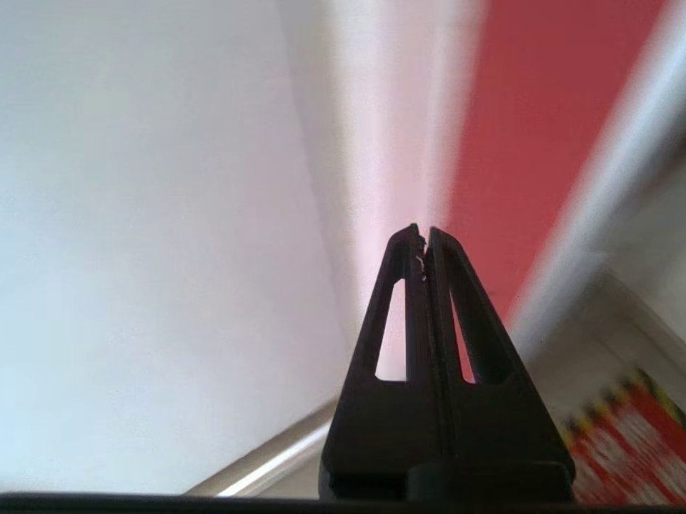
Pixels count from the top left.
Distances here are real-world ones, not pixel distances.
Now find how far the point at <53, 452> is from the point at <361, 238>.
0.577 m
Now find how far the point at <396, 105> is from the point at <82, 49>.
0.279 m
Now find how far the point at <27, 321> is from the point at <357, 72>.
0.425 m
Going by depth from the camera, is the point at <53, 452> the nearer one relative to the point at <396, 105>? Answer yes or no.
no
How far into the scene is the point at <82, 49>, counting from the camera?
0.337 m
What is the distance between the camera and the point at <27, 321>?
0.508 m
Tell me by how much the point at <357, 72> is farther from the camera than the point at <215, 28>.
0.090 m
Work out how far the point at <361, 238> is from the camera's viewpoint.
0.738 m
